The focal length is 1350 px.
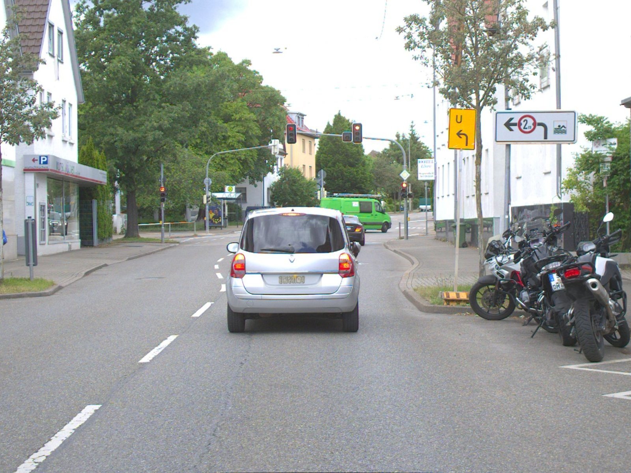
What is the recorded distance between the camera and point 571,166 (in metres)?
32.8

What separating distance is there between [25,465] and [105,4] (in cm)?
6883

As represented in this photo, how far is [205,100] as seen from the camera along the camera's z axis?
242 ft

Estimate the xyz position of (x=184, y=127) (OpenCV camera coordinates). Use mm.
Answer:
(-6962, -5732, 71741)

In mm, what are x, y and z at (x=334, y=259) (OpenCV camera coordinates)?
(224, 273, 16239)

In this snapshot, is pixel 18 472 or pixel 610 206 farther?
pixel 610 206

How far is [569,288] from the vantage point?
1420 centimetres

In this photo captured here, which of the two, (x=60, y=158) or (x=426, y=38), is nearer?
(x=426, y=38)

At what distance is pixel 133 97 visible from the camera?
7242 centimetres

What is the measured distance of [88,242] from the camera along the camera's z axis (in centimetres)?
5604

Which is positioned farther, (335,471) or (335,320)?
(335,320)

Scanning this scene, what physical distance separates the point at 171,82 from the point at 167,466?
67.3 meters

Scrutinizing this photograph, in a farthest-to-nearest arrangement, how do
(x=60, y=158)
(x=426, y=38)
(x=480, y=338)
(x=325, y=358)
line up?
(x=60, y=158) → (x=426, y=38) → (x=480, y=338) → (x=325, y=358)

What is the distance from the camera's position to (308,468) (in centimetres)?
813

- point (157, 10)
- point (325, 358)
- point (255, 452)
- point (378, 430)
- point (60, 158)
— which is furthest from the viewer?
point (157, 10)

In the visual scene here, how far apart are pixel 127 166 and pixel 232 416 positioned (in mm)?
63678

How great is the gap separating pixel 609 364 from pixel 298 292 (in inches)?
163

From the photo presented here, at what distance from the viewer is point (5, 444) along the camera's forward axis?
29.1 feet

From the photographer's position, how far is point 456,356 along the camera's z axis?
14.4m

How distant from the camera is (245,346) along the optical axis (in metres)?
15.4

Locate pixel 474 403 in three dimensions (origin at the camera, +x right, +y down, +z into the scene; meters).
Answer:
(1.29, 1.35, 10.99)

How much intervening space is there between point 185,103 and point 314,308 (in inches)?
2467

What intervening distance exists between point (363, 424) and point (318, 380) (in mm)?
2371
